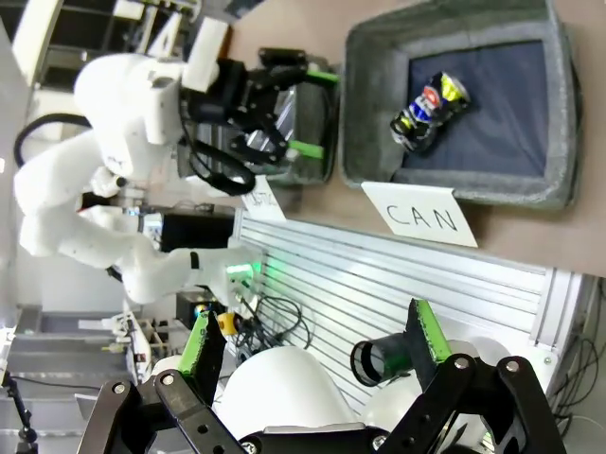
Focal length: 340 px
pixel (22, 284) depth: 177 inches
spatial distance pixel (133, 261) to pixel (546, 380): 38 inches
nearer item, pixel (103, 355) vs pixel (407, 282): Pixel (407, 282)
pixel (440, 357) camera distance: 4 inches
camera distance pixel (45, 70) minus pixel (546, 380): 160 inches
